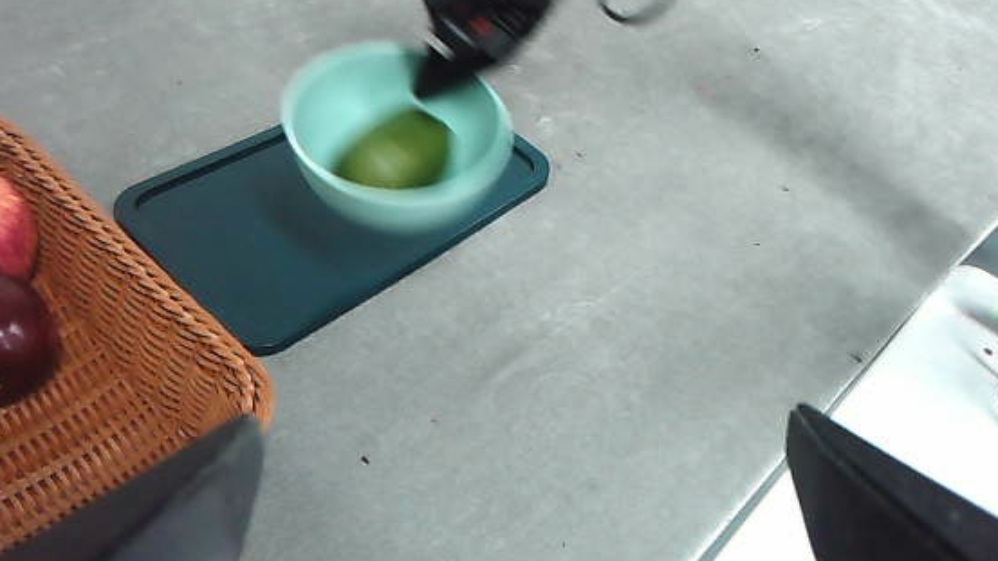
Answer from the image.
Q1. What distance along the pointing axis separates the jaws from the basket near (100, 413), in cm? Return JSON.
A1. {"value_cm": 25.6}

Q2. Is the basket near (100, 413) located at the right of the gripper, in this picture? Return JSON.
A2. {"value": false}

